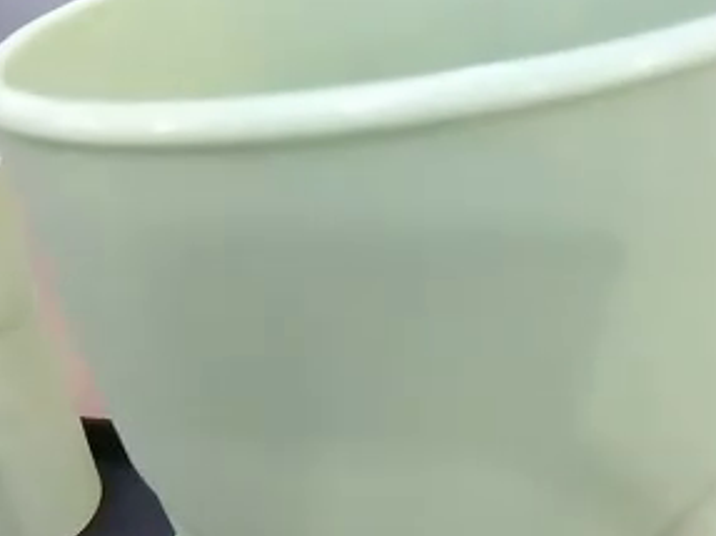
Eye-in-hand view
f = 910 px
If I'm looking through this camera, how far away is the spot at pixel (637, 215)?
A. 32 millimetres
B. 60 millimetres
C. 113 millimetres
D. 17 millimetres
B
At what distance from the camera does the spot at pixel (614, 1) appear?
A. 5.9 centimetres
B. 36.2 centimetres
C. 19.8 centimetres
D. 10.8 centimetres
D
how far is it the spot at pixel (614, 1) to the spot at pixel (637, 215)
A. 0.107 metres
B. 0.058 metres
B
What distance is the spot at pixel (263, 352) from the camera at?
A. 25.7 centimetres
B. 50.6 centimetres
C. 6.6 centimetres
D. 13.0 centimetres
C
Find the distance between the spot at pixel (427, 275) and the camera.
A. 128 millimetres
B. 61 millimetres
B
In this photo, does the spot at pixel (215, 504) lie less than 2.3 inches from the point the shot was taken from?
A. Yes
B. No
B
